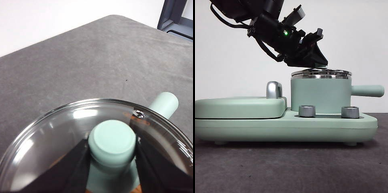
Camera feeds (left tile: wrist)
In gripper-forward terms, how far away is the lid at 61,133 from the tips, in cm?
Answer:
About 4.4 cm along the axis.
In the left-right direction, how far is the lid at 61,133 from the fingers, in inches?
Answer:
1.9 in to the left or so.
